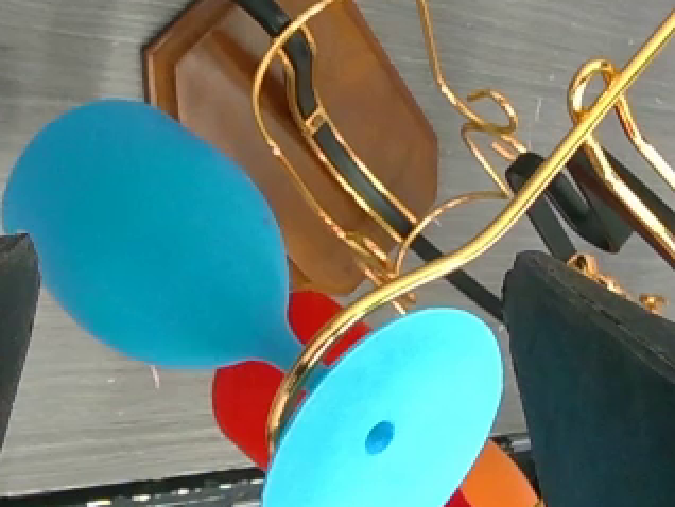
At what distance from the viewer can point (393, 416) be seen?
0.688ft

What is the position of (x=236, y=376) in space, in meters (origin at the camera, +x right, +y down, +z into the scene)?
(-0.046, 0.055, 0.383)

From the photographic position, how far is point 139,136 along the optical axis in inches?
10.69

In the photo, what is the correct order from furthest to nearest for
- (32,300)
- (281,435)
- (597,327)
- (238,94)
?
(238,94)
(281,435)
(32,300)
(597,327)

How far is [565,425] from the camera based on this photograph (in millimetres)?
124

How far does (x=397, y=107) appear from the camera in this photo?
0.511 metres

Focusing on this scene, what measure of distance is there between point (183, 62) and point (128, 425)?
21.9 cm

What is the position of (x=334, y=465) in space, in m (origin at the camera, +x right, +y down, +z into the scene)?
(-0.001, 0.049, 0.202)

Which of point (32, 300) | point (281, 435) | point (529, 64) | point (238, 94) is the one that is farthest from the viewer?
point (529, 64)

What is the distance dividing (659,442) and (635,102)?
62.0 centimetres

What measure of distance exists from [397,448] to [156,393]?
1.025 ft

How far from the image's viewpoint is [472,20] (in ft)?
1.779

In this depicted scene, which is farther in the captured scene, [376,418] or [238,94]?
[238,94]

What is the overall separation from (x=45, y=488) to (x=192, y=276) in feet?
0.963

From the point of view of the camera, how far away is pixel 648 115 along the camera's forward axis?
26.78 inches

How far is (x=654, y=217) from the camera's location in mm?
261

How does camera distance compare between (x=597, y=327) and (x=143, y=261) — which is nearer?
(x=597, y=327)

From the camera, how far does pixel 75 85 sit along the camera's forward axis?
0.407m

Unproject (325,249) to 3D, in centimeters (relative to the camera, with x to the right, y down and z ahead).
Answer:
(-0.8, -0.3, 51.5)

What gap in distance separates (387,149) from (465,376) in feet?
1.030

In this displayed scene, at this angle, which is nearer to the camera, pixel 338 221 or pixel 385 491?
pixel 385 491

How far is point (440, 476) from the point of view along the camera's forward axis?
0.230 meters

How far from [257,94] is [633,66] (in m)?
0.245
